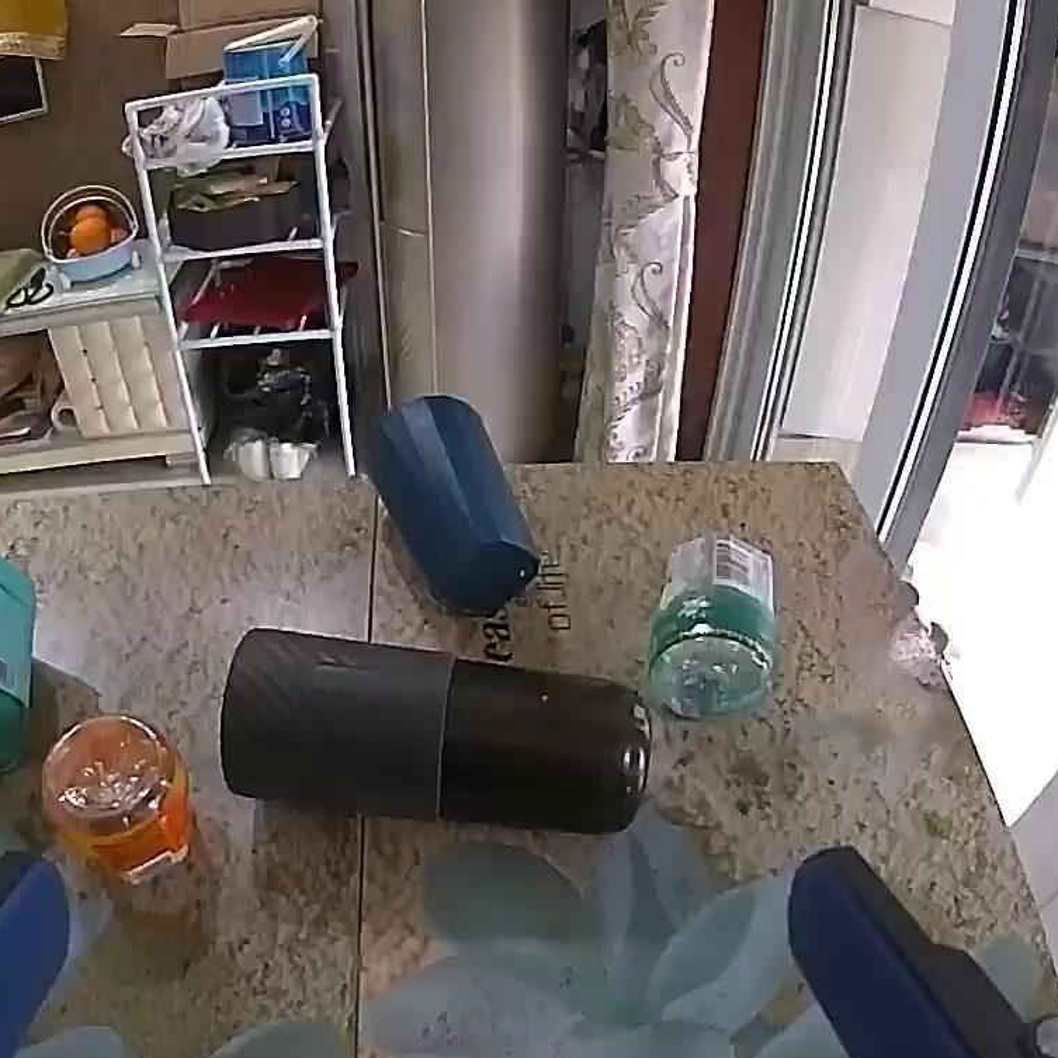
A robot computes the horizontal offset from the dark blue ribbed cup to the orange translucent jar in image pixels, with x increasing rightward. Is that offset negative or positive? negative
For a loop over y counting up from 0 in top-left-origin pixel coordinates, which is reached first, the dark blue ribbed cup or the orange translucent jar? the dark blue ribbed cup
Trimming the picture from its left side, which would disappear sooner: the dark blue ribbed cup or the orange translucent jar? the orange translucent jar
